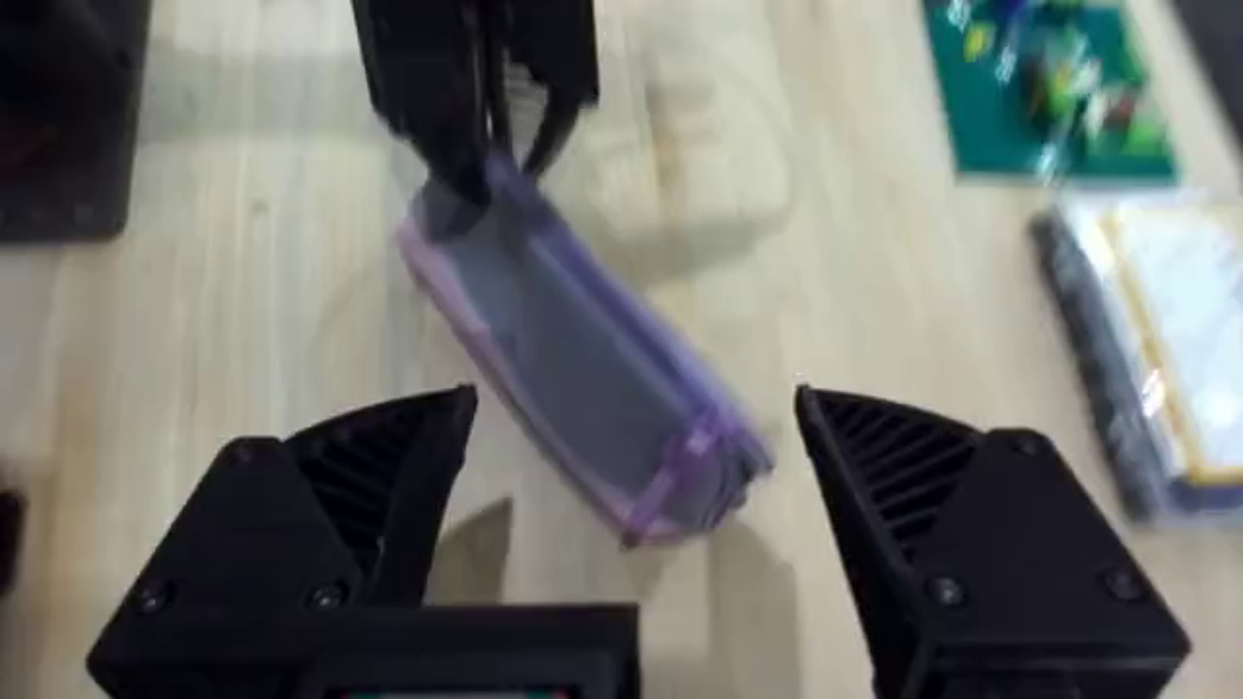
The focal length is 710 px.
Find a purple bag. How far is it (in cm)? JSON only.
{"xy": [624, 406], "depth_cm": 29.0}
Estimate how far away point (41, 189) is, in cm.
36.3
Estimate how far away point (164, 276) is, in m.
0.368
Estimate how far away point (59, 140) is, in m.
0.372
